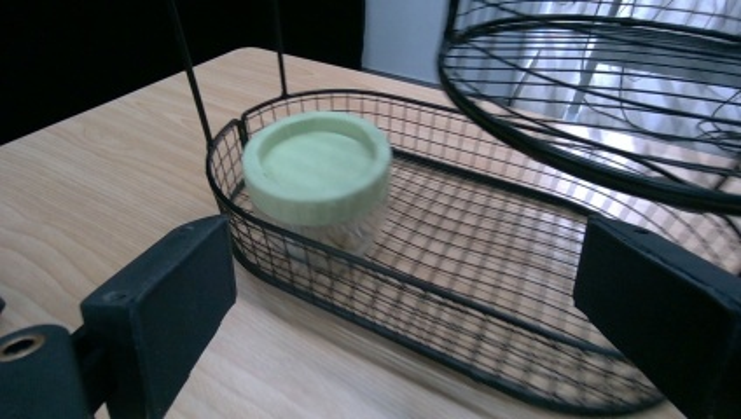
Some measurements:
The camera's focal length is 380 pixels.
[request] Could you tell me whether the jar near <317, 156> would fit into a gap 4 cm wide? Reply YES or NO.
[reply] NO
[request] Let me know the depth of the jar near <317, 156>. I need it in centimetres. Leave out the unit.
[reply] 21.3
